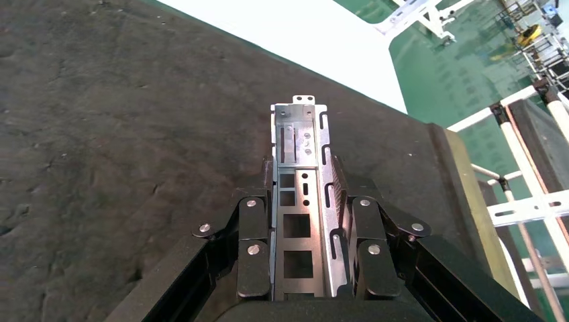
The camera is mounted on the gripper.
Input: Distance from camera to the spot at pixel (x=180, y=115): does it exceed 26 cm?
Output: No
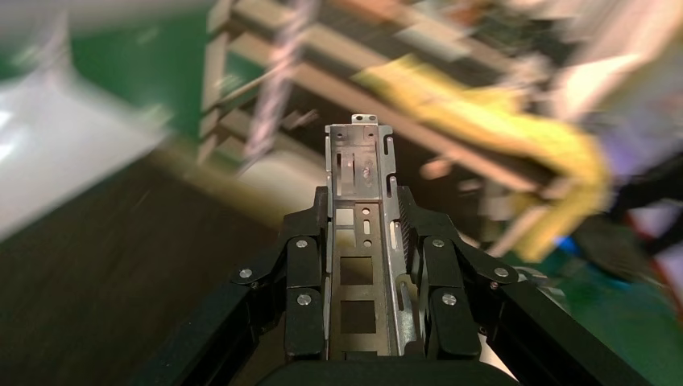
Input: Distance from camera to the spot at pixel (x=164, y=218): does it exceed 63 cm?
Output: No
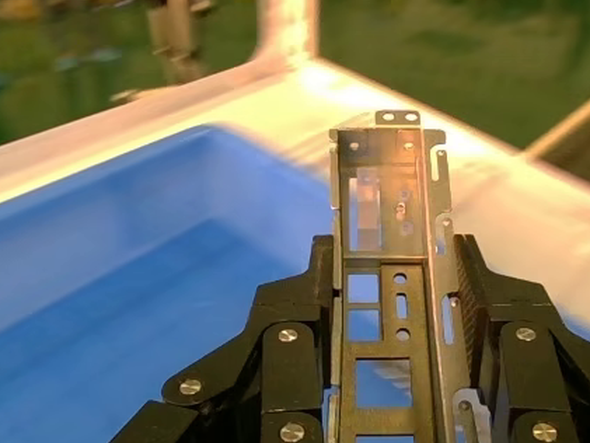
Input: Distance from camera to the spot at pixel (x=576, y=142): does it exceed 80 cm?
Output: Yes
